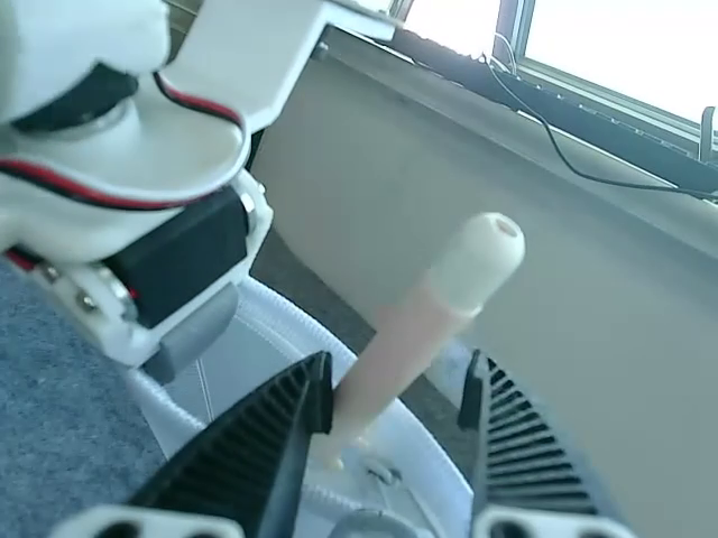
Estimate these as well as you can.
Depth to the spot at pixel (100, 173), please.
The depth is 10.4 centimeters.
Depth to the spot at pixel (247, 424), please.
The depth is 10.0 centimeters.
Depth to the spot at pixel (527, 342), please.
The depth is 46.7 centimeters.
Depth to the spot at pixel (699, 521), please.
The depth is 38.3 centimeters.
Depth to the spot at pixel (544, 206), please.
The depth is 44.9 centimeters.
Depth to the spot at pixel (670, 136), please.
The depth is 63.5 centimeters.
